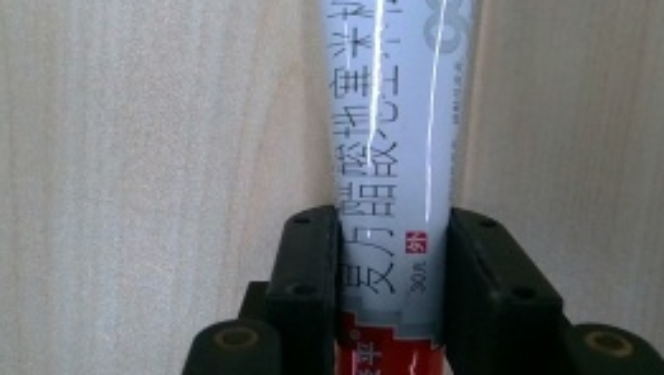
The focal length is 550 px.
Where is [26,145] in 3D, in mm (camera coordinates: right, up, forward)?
(-62, 8, 111)

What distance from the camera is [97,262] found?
0.11 metres

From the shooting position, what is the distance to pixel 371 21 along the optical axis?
0.263ft

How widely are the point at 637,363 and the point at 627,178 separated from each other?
6.1 cm

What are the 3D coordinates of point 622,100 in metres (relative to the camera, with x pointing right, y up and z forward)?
(0.058, 0.017, 0.111)

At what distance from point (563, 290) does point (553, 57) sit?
0.158 ft

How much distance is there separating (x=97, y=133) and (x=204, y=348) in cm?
6.4

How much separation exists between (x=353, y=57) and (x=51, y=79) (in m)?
0.07

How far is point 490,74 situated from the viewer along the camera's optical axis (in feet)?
0.36

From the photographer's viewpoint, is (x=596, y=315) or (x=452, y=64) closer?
(x=452, y=64)

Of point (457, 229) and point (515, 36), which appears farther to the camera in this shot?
point (515, 36)

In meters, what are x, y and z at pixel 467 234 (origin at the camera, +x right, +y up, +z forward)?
(0.021, -0.007, 0.084)

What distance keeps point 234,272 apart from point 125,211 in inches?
1.01

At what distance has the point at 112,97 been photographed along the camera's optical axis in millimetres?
110

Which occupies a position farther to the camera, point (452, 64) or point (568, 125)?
point (568, 125)

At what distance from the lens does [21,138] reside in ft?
0.36

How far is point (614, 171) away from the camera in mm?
112

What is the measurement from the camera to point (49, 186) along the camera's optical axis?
0.369 ft

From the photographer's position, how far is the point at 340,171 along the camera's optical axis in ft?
0.28

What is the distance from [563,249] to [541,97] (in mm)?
32

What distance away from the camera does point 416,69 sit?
8.1 centimetres
